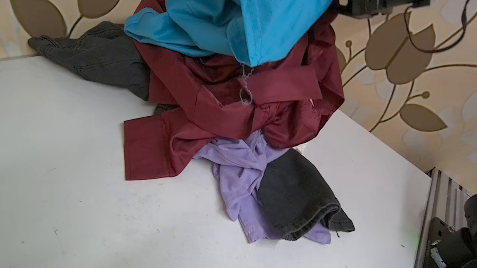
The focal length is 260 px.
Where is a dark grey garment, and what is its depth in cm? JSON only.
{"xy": [297, 198], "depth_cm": 39.4}
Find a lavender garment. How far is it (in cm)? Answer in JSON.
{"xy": [241, 158], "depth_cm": 38.5}
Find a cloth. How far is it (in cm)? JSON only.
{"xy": [292, 90], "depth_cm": 36.3}
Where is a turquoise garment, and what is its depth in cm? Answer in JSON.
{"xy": [244, 5], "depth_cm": 25.2}
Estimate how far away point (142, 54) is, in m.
0.401
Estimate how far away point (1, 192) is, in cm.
29.1
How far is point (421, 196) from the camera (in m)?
0.571
